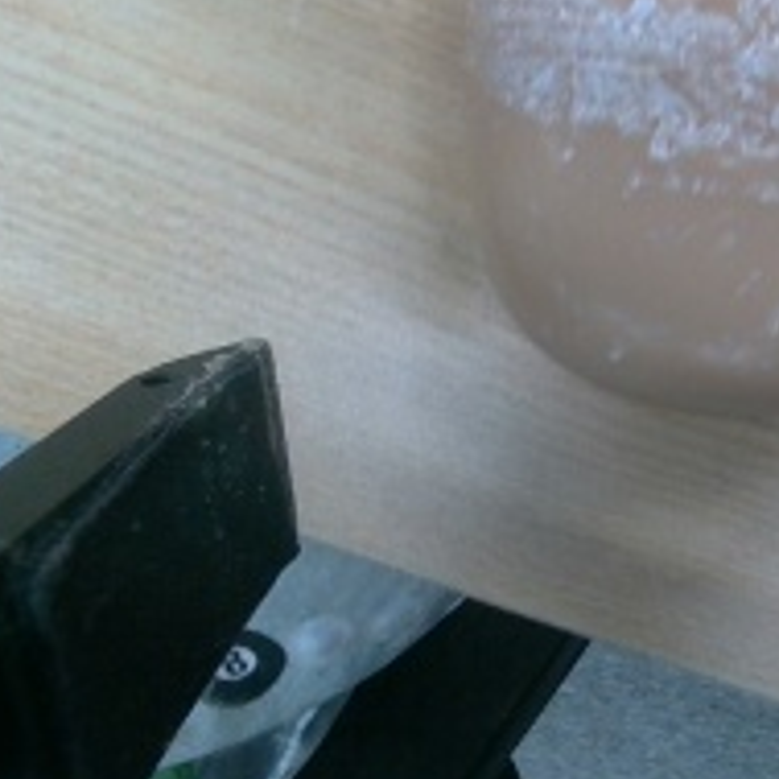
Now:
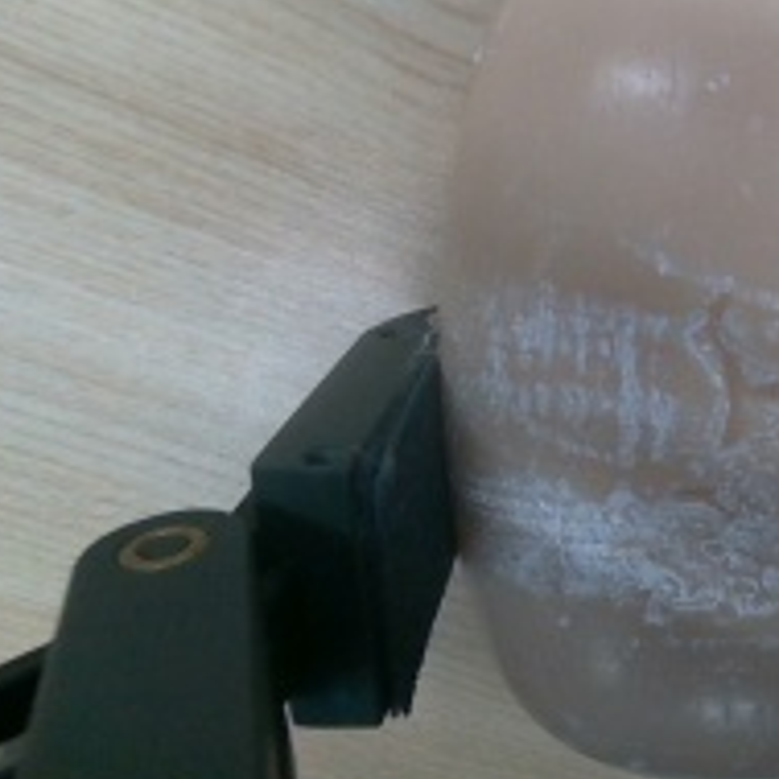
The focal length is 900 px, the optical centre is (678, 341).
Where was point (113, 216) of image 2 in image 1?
out of view
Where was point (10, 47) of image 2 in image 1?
out of view
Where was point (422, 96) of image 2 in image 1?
out of view
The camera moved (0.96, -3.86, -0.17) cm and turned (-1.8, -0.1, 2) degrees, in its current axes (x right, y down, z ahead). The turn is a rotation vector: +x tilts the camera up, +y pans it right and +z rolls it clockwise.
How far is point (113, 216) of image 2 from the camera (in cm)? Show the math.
Same point in image 1: out of view, so can't triangulate
Depth by eye ≈ 10.1 cm
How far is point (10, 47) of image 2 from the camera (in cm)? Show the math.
Same point in image 1: out of view, so can't triangulate
Depth by eye ≈ 9.5 cm
